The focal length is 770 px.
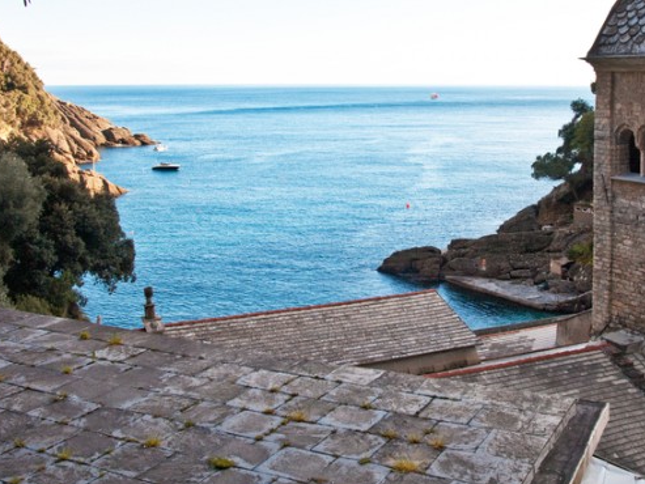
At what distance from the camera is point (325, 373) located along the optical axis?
735 centimetres

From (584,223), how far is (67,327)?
45941 millimetres

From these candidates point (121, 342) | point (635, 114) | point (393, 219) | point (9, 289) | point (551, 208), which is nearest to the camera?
point (121, 342)

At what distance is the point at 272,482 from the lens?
220 inches

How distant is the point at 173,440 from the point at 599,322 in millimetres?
12344

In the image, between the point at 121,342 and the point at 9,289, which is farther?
the point at 9,289

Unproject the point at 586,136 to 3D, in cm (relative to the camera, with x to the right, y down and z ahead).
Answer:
(1985, -787, 5601)

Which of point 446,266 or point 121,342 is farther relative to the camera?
point 446,266

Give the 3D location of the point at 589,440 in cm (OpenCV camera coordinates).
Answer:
(219, 162, 629)

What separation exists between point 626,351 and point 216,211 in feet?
211

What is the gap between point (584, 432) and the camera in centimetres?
643

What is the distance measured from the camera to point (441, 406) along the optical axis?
659 cm

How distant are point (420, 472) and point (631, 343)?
1118cm

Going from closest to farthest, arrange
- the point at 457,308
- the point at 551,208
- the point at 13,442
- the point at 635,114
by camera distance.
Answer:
the point at 13,442 < the point at 635,114 < the point at 457,308 < the point at 551,208

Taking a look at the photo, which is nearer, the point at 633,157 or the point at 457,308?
the point at 633,157

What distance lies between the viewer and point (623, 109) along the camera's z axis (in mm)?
15104

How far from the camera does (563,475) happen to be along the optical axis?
5775mm

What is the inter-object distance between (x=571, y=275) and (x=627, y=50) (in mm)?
33123

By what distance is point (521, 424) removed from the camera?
20.5ft

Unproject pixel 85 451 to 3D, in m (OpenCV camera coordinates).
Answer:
(-1.75, 1.56, 6.18)

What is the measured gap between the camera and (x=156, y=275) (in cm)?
5352

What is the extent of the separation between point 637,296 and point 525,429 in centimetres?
1046

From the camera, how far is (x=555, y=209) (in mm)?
56542
